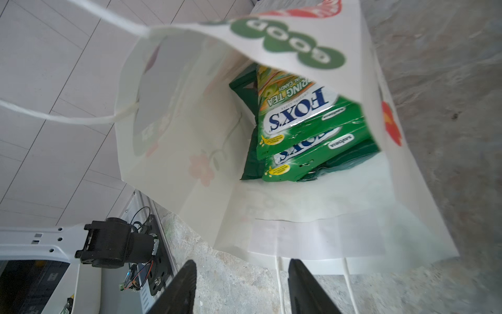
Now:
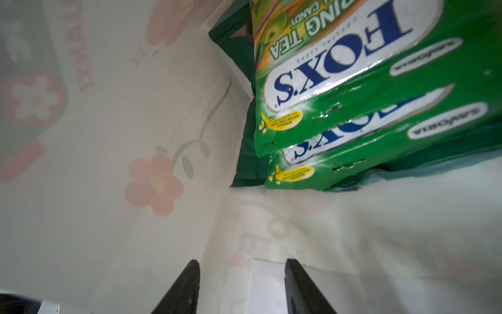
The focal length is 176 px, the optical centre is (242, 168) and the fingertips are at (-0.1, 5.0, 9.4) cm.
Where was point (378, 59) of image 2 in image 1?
[316, 112]
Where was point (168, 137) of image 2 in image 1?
[206, 145]
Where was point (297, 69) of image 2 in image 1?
[281, 112]
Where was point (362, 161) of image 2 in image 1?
[313, 161]
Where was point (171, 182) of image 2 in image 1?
[208, 170]
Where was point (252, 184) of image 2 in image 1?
[254, 178]
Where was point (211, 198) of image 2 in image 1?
[228, 185]
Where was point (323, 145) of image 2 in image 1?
[294, 153]
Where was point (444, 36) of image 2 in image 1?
[339, 106]
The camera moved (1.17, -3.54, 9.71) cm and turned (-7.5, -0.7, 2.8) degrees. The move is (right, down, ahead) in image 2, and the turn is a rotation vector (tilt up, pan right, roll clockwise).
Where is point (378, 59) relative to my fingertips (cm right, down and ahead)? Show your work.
In image 1: (316, 112)
Lens distortion: small
Without the rotation = (316, 112) rotated by (7.5, 0.7, -2.8) degrees = (319, 81)
Disparity in x = 319 - 378 = -59 px
Pixels from centre = 319 - 242 = 77 px
Depth = (focal length * move right - pixels from centre * move ahead) / disparity = (176 * 1.17 - 77 * 9.71) / (-59) = (205.92 - 747.67) / (-59) = -541.75 / (-59) = 9.2 cm
Right of the camera: about 7.1 cm
Down from the camera: about -5.3 cm
From the fingertips = (right, down, depth) - fingertips = (7.1, -5.3, 9.2) - (-0.1, 5.0, 9.4) = (7.2, -10.3, -0.2) cm
Between the fingers? no
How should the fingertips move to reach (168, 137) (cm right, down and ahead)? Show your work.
In image 1: (206, 145)
Lens distortion: small
Without the rotation = (206, 145) rotated by (7.5, 0.7, -2.8) degrees = (206, 123)
Disparity in x = 206 - 168 = 38 px
Pixels from centre = 206 - 242 = -36 px
Depth = (focal length * move right - pixels from centre * move ahead) / disparity = (176 * 1.17 - (-36) * 9.71) / 38 = (205.92 - (-349.56)) / 38 = 555.48 / 38 = 14.6 cm
Right of the camera: about -6.2 cm
Down from the camera: about -2.4 cm
From the fingertips = (right, down, depth) - fingertips = (-6.2, -2.4, 14.6) - (-0.1, 5.0, 9.4) = (-6.1, -7.4, 5.2) cm
Between the fingers? no
